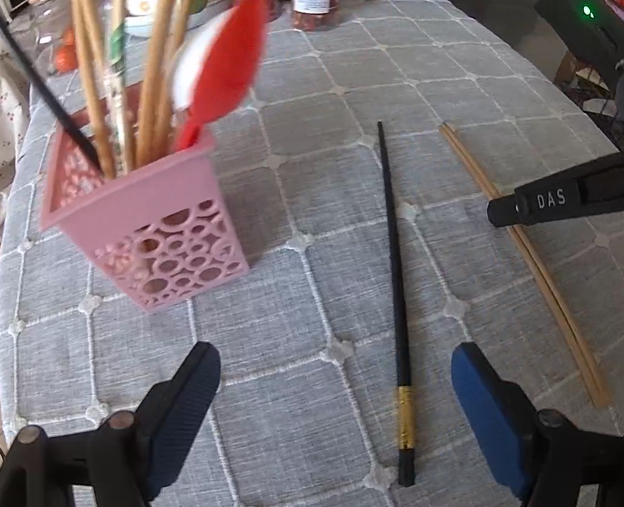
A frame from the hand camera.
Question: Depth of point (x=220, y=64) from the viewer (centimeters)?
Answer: Around 6.7 centimeters.

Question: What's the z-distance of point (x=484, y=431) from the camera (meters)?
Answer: Depth: 0.077 meters.

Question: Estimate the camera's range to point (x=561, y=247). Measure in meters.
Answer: It's roughly 0.203 meters from the lens.

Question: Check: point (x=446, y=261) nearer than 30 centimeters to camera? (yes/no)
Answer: Yes.

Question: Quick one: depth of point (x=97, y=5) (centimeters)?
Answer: Roughly 11.2 centimeters.

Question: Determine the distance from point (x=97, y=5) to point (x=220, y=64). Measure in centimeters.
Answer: Somewhere around 12.1 centimeters.

